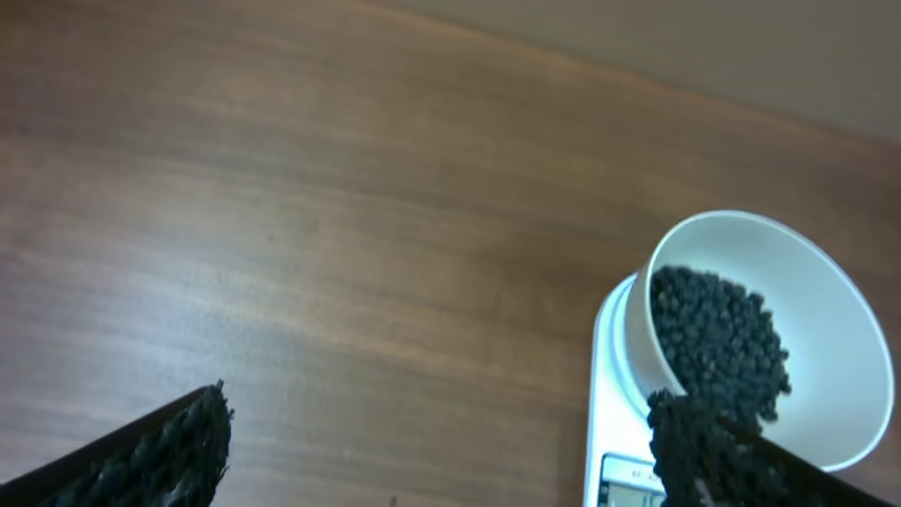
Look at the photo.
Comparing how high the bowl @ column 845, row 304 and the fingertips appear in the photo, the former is higher.
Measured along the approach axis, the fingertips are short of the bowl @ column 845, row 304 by 0.196 m.
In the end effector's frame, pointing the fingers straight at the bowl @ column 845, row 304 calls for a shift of 0.272 m right and 0.097 m down.
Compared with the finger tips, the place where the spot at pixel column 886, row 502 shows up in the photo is lower.
